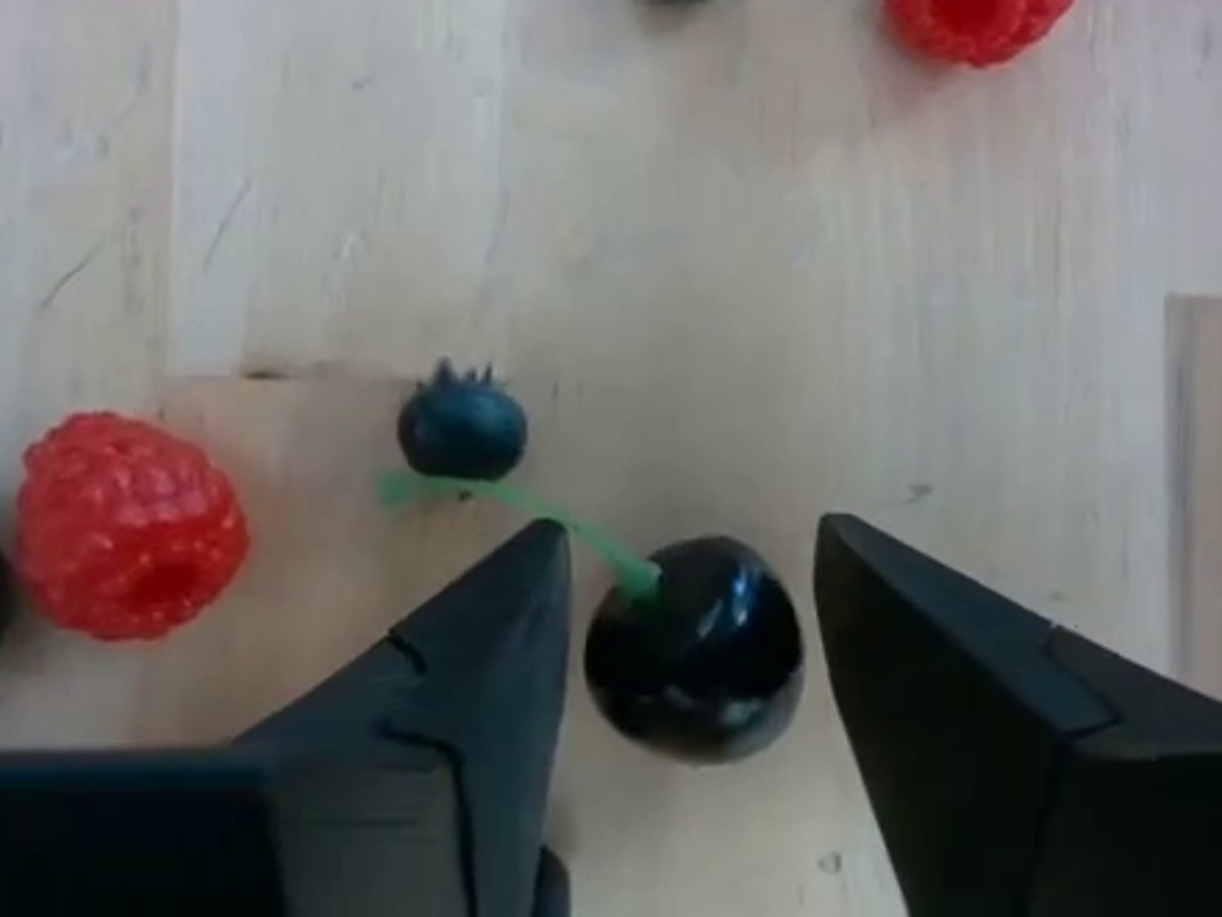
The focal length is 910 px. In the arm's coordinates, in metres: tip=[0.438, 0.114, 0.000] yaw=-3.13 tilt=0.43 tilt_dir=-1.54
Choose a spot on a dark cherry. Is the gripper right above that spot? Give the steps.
Dark cherry: at (692, 646)
Going straight down, the gripper lands at: (714, 570)
Offset right in the picture ≈ -0.003 m
Offset up in the picture ≈ -0.007 m
Picture right, in the arm's axes = (cos(yaw), sin(yaw)) = (cos(-3.13), sin(-3.13)) = (-1.000, -0.012)
Picture up, in the arm's axes = (-sin(yaw), cos(yaw)) = (0.012, -1.000)
Move = offset right × picture right + offset up × picture up = -0.003 × (-1.000, -0.012) + (-0.007) × (0.012, -1.000) = (0.003, 0.007) m
Target = tip + move = (0.438, 0.114) + (0.003, 0.007) = (0.441, 0.121) m
Length of the move = √(0.003² + 0.007²) = 0.008 m
Lined up (within 0.02 m)? 0.008 < 0.02, so yes
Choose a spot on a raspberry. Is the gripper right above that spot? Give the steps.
Raspberry: at (134, 526)
Going straight down, the gripper lands at: (714, 570)
Offset right in the picture ≈ -0.063 m
Offset up in the picture ≈ 0.006 m
Picture right, in the arm's axes = (cos(yaw), sin(yaw)) = (cos(-3.13), sin(-3.13)) = (-1.000, -0.012)
Picture up, in the arm's axes = (-sin(yaw), cos(yaw)) = (0.012, -1.000)
Move = offset right × picture right + offset up × picture up = -0.063 × (-1.000, -0.012) + 0.006 × (0.012, -1.000) = (0.063, -0.005) m
Target = tip + move = (0.438, 0.114) + (0.063, -0.005) = (0.501, 0.109) m
Length of the move = √(0.063² + (-0.005)²) = 0.063 m
Lined up (within 0.02 m)? 0.063 ≥ 0.02, so no
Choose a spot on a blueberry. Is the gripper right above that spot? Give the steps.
Blueberry: at (459, 423)
Going straight down, the gripper lands at: (714, 570)
Offset right in the picture ≈ -0.031 m
Offset up in the picture ≈ 0.017 m
Picture right, in the arm's axes = (cos(yaw), sin(yaw)) = (cos(-3.13), sin(-3.13)) = (-1.000, -0.012)
Picture up, in the arm's axes = (-sin(yaw), cos(yaw)) = (0.012, -1.000)
Move = offset right × picture right + offset up × picture up = -0.031 × (-1.000, -0.012) + 0.017 × (0.012, -1.000) = (0.031, -0.017) m
Target = tip + move = (0.438, 0.114) + (0.031, -0.017) = (0.469, 0.097) m
Length of the move = √(0.031² + (-0.017)²) = 0.035 m
Lined up (within 0.02 m)? 0.035 ≥ 0.02, so no
